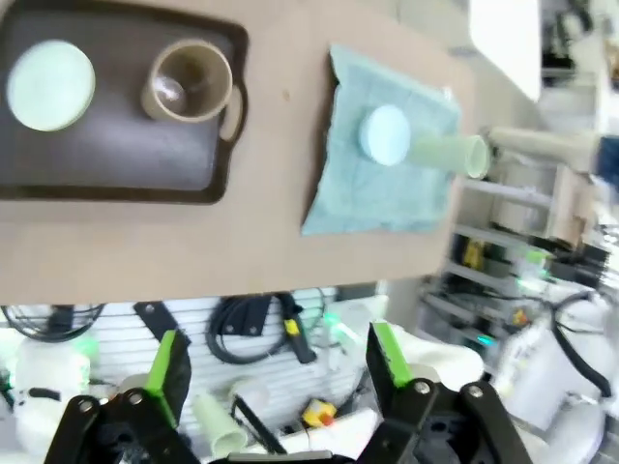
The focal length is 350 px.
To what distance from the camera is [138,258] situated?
495mm

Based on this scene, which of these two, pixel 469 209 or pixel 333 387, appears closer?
pixel 333 387

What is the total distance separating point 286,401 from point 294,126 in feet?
2.511

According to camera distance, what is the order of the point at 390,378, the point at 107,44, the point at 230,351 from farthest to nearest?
the point at 230,351 > the point at 107,44 > the point at 390,378

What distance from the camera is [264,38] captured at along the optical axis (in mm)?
514

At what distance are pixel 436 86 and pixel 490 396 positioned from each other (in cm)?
83.9

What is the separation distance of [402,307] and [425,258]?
1636 mm

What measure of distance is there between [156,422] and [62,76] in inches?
18.14

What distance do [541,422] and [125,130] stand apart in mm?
2585

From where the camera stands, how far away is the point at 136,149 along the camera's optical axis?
45.2cm

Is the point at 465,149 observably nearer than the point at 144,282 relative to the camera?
No

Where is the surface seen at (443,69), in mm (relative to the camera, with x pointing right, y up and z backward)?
(340, 424, -771)

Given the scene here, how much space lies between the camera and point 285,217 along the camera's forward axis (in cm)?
62.8

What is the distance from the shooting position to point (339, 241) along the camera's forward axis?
71.7cm

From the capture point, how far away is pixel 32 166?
1.208 ft

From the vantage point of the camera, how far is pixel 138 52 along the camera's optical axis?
0.413 m

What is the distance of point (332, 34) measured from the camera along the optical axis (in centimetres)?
57.9

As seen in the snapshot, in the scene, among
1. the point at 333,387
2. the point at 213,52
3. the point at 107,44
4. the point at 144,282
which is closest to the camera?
the point at 213,52

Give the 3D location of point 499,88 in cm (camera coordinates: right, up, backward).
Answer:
(161.7, 126.2, -248.4)

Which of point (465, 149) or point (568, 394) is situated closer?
point (465, 149)

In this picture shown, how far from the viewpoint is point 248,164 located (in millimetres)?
561

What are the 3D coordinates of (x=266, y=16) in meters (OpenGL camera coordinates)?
(-0.070, 0.368, -0.504)

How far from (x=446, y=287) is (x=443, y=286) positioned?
0.99 inches
